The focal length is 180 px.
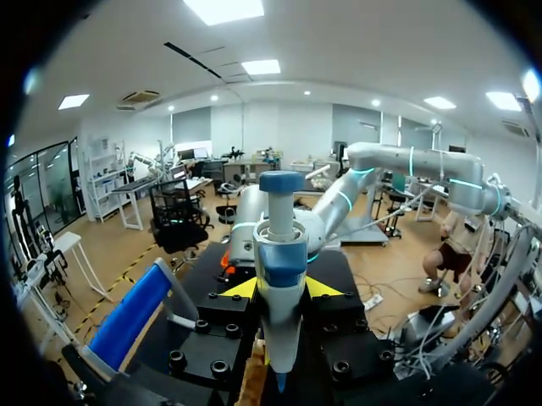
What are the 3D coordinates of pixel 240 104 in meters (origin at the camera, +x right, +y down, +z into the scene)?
(-1.192, -3.262, 4.701)

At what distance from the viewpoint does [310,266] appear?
737 millimetres

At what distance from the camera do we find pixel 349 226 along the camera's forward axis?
255.1cm

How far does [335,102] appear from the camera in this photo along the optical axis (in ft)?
14.360

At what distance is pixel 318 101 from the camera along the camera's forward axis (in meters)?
4.442

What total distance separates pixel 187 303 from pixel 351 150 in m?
0.685

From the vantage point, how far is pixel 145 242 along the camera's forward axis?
6.953 feet

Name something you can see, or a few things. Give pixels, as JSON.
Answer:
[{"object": "pipette", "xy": [281, 278]}]

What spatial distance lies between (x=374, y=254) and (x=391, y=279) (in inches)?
19.44

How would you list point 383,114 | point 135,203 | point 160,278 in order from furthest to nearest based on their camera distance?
1. point 383,114
2. point 135,203
3. point 160,278

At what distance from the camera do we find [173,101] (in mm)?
3199

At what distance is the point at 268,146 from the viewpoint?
5.051 metres

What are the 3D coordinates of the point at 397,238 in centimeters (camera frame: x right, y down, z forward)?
(185.0, 42.2, 235.4)

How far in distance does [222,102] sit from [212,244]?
16.769ft

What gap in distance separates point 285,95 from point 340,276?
4.688m

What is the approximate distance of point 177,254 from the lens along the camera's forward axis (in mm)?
1959

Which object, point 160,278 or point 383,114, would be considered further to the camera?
point 383,114

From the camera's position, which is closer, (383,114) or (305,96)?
(305,96)
